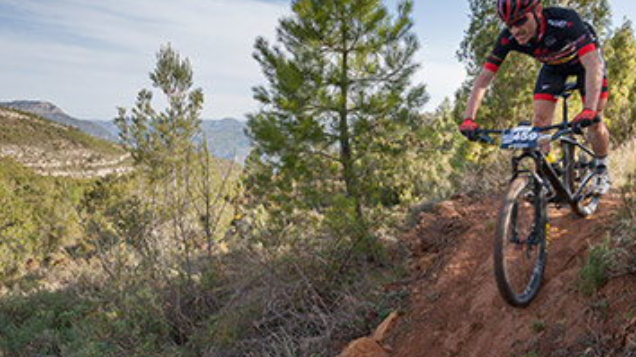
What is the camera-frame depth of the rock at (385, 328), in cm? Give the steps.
Opposite edges: (398, 310), (374, 340)
Physical span across the line of sight ≈ 33.1 cm
Apparent span = sqrt((398 - 374)^2 + (340 - 310)^2) = 38 px
Focal length ≈ 420 px
Depth = focal length * physical span / apparent span = 420 * 33.1 / 38 = 365.8 cm
